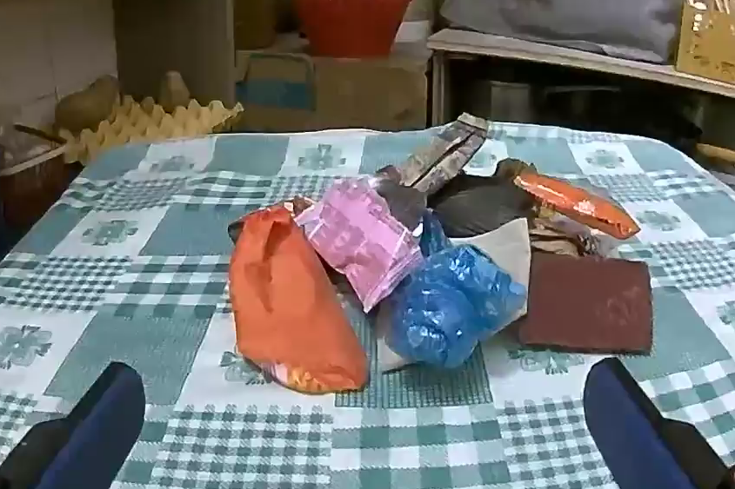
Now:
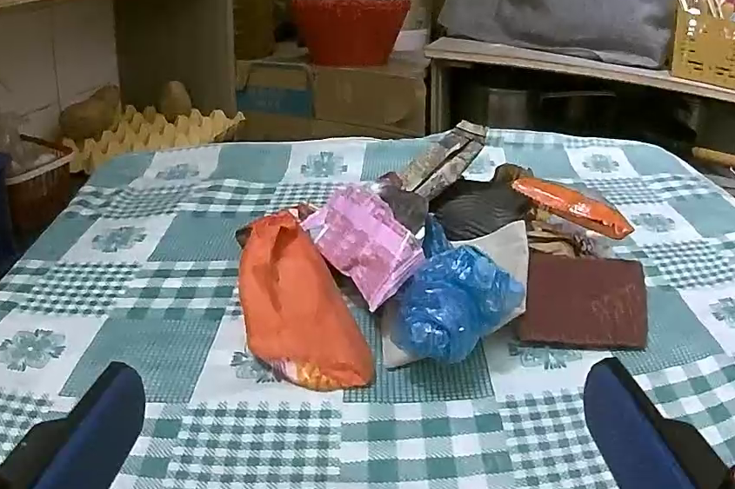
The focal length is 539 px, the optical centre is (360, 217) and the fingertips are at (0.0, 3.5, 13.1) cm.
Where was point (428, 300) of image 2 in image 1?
[424, 301]
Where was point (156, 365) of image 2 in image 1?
[143, 365]
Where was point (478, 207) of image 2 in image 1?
[479, 203]
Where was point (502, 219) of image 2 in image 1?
[503, 216]
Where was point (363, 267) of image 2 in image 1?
[358, 265]
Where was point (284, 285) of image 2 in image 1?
[277, 283]
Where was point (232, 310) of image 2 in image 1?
[223, 308]
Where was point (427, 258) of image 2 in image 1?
[424, 257]
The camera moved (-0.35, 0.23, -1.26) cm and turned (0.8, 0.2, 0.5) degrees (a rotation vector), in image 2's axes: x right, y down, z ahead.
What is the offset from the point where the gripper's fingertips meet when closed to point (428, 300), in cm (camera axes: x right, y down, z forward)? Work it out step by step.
Match in image 1: (424, 301)
Lens distortion: small
Without the rotation = (424, 301) rotated by (-0.8, -0.2, -0.5) degrees = (423, 308)
Shift in y = 308 − 300 = 8 px, too small to triangulate
Depth by eye ≈ 26.1 cm
Right of the camera = (x − centre x) × depth ÷ focal length = (428 − 360) × 26.1 ÷ 539 = 3.3 cm
Down from the camera = (y − centre y) × depth ÷ focal length = (300 − 217) × 26.1 ÷ 539 = 4.0 cm
From the fingertips = (right, down, depth) − fingertips = (3.3, 4.0, 26.1) − (0.0, 3.5, 13.1) = (3.3, 0.5, 13.0) cm
Between the fingers? no
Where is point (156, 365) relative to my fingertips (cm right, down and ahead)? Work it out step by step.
Match in image 1: (143, 365)
Lens distortion: too large to triangulate
Depth by eye ≈ 28.4 cm
Right of the camera ≈ -11.7 cm
Down from the camera ≈ 8.5 cm
From the fingertips = (right, down, depth) − fingertips = (-11.7, 8.5, 28.4) − (0.0, 3.5, 13.1) = (-11.7, 5.0, 15.3) cm
Between the fingers? no
